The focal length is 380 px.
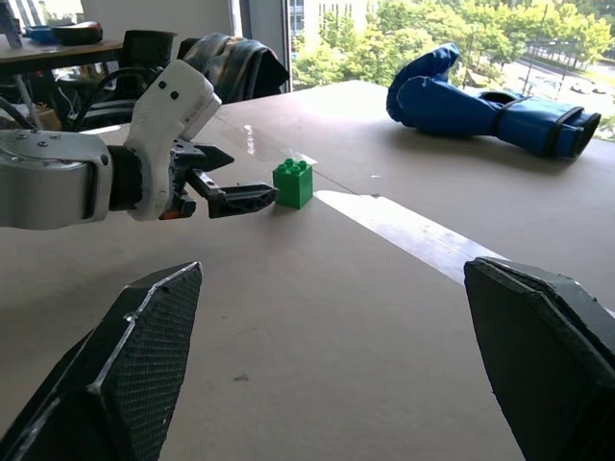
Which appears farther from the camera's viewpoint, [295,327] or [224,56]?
[224,56]

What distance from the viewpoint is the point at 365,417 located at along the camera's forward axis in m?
0.203

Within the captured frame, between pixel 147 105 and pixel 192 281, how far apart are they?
0.760 feet

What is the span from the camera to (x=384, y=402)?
209 millimetres

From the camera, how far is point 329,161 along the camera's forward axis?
49.6 centimetres

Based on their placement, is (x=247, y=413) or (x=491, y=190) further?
(x=491, y=190)

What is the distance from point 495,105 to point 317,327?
0.431 metres

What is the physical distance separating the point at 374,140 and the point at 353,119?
110mm

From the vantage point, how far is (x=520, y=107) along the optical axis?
49.6cm

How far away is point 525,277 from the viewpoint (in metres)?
0.079

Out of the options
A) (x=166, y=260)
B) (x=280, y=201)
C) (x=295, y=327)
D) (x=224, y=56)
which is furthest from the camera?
(x=224, y=56)

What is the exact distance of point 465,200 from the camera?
39.6 cm

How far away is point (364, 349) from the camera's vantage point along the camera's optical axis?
0.241 metres

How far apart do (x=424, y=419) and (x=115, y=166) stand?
0.255 meters

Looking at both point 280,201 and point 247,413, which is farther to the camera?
point 280,201

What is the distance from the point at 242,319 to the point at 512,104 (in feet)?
1.533

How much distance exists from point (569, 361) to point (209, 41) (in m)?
1.192

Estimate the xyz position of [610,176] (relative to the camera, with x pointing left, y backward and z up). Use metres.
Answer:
(-0.357, -0.429, 0.063)

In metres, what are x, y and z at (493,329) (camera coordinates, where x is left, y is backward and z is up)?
(-0.044, -0.085, -0.022)

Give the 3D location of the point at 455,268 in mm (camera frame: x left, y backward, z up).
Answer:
(-127, -306, -30)

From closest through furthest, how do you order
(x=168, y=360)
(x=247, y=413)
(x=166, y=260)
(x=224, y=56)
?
(x=168, y=360), (x=247, y=413), (x=166, y=260), (x=224, y=56)

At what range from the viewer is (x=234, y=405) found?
21.1cm

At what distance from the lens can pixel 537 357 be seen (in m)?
0.069
